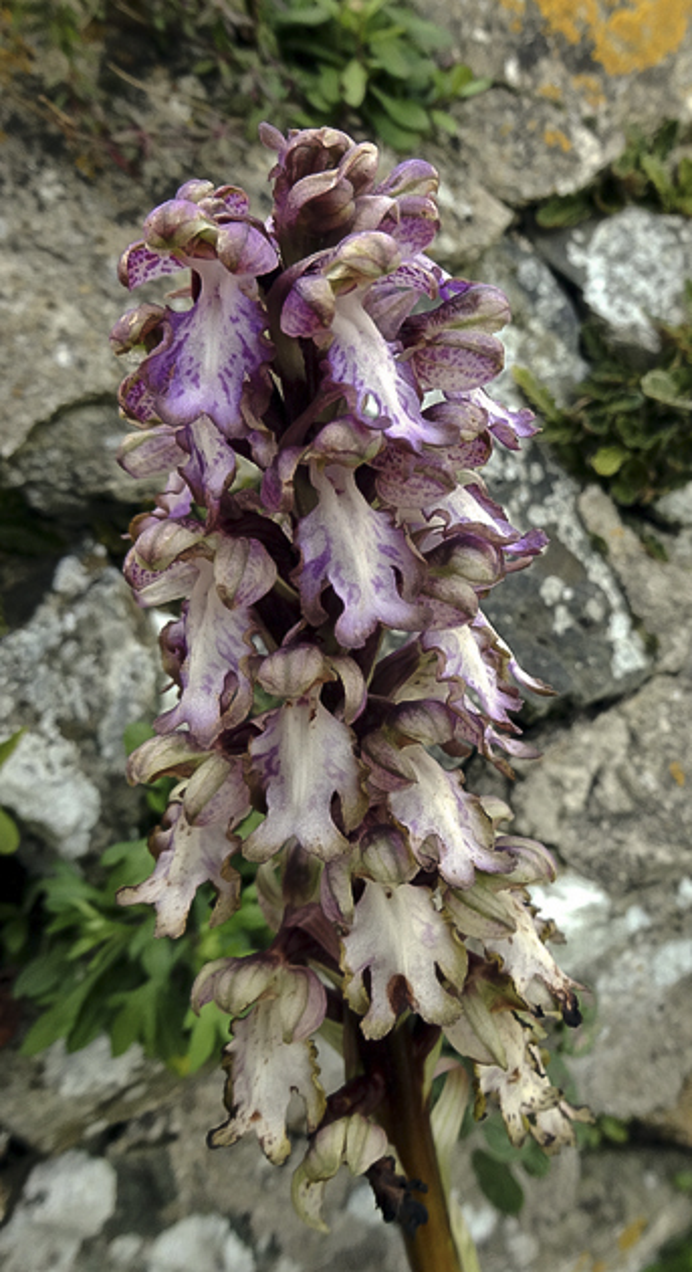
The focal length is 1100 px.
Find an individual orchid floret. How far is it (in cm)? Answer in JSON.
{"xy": [212, 320], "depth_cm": 19.0}
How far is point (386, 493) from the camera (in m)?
0.20
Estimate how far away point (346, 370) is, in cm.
18.9
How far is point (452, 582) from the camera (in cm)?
20.7
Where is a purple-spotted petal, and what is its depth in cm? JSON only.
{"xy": [356, 562], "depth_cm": 19.4}
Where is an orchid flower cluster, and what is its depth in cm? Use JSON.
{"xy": [339, 651], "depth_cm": 21.1}
